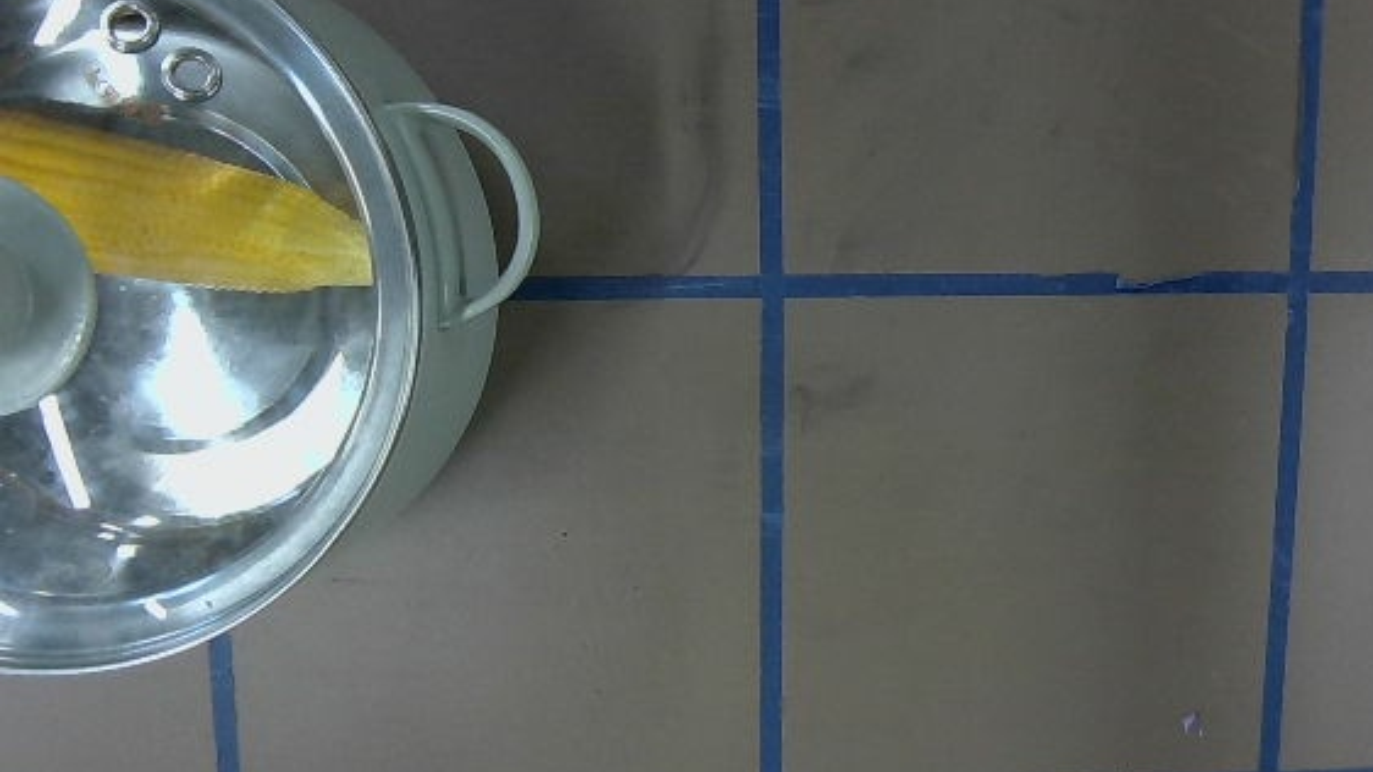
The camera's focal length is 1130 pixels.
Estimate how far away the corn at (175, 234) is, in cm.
39.1
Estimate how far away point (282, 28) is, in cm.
34.3
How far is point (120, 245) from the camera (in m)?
0.383
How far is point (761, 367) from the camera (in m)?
0.499
